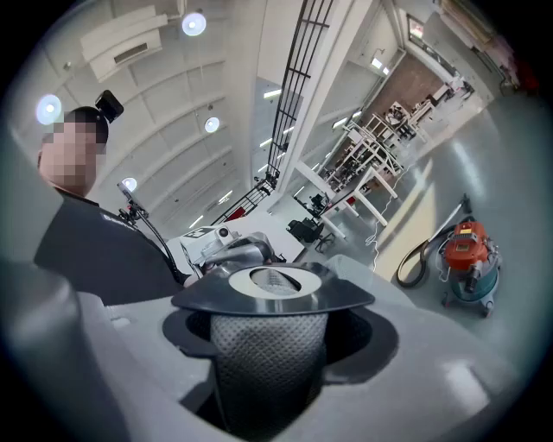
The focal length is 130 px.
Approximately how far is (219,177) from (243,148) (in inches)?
90.10

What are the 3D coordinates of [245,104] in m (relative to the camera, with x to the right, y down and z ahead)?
(-1.143, -4.107, 3.607)

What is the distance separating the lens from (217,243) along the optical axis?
0.227 metres

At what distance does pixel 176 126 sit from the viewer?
3.407m

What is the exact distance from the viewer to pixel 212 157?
221.56 inches

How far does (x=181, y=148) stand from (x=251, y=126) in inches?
115.70

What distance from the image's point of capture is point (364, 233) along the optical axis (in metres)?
2.133

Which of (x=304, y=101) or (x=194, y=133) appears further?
(x=194, y=133)

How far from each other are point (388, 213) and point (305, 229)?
2135mm

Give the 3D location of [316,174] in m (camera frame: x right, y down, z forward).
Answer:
(1.310, -1.626, 4.310)

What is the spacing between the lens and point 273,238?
4457 millimetres

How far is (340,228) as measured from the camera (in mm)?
3435

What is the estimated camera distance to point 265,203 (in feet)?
21.162

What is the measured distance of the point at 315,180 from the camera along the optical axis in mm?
4387

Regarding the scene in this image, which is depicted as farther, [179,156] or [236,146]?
[236,146]

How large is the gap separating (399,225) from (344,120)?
187.86 inches

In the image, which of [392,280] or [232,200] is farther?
[232,200]

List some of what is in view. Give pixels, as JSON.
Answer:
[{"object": "vacuum", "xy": [467, 258]}, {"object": "collar", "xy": [271, 290]}]
